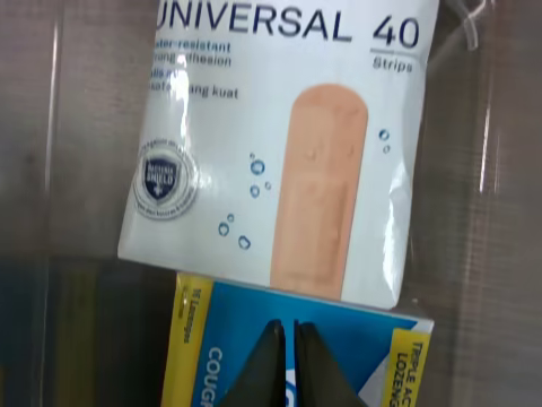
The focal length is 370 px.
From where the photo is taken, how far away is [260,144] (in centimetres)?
9.6

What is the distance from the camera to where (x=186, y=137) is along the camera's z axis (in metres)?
0.100

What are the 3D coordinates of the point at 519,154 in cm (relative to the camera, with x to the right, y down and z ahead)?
(9.3, -1.8, 12.9)

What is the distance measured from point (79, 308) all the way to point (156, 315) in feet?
0.109

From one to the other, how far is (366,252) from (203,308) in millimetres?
49

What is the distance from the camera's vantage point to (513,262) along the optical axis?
0.131 meters

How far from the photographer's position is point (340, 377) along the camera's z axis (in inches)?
2.49

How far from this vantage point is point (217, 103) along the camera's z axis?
0.321ft

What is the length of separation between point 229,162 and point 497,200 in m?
0.102

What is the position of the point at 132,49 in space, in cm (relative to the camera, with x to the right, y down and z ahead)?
(-5.5, -6.2, 15.0)

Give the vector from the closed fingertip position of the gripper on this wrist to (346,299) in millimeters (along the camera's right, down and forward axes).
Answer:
(13, -9, 1)

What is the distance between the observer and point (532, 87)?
5.03 inches

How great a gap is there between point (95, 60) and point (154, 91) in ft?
0.224

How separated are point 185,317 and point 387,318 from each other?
0.058m

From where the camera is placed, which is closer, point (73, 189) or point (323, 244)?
point (323, 244)

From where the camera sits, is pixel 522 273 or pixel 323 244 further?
pixel 522 273

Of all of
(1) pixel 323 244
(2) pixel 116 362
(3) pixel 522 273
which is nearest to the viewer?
(1) pixel 323 244

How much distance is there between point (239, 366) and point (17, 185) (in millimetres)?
123

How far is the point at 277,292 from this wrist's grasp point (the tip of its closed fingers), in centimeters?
1.3

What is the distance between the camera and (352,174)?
0.092 metres

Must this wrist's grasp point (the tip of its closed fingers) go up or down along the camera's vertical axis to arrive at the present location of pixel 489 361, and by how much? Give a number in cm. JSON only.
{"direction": "down", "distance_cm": 2.6}

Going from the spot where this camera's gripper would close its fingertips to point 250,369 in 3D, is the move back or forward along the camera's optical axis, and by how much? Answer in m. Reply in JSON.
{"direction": "back", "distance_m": 0.028}

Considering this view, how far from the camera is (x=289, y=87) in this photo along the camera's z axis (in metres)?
0.093

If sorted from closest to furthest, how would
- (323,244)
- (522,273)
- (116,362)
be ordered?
(323,244)
(522,273)
(116,362)

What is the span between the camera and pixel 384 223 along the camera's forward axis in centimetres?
9.3

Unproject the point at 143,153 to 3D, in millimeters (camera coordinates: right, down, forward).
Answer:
(-35, -14, 104)

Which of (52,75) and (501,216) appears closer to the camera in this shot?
(501,216)
